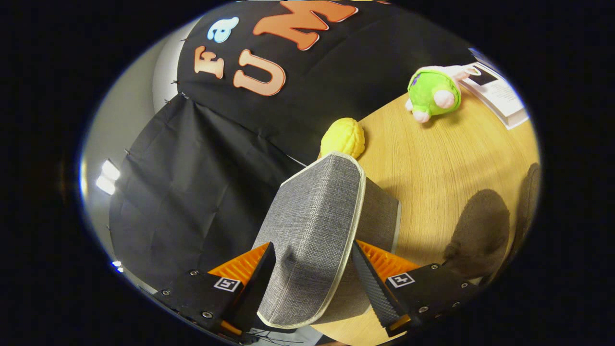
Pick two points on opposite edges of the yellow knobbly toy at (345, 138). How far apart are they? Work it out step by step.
Physical span ≈ 13.2 cm
Edges: (321, 138), (365, 139)
Span in pixels = √((365 − 321)² + (139 − 138)²) = 44 px
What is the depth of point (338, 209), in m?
0.162
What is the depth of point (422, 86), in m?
0.196
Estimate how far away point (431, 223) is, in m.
0.184
